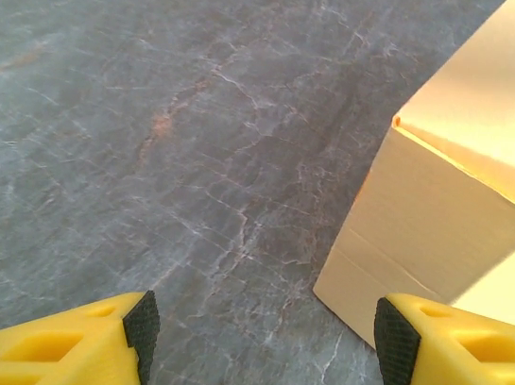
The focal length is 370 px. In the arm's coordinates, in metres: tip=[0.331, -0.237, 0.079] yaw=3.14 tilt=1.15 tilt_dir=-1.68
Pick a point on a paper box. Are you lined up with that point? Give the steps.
Paper box: at (456, 221)
Going straight down, the gripper lands at: (232, 369)
Offset right in the image ≈ 0.047 m
Offset up in the image ≈ 0.019 m
Image right, in the arm's axes = (cos(yaw), sin(yaw)) = (cos(3.14), sin(3.14)) = (-1.000, 0.002)
Image up, in the arm's axes = (-sin(yaw), cos(yaw)) = (-0.002, -1.000)
Move = offset right × image right + offset up × image up = 0.047 × (-1.000, 0.002) + 0.019 × (-0.002, -1.000) = (-0.047, -0.019) m
New position = tip + move = (0.331, -0.237) + (-0.047, -0.019) = (0.284, -0.256) m
Length of the move = √((-0.047)² + (-0.019)²) = 0.051 m
Lined up (within 0.02 m)? 0.051 ≥ 0.02, so no
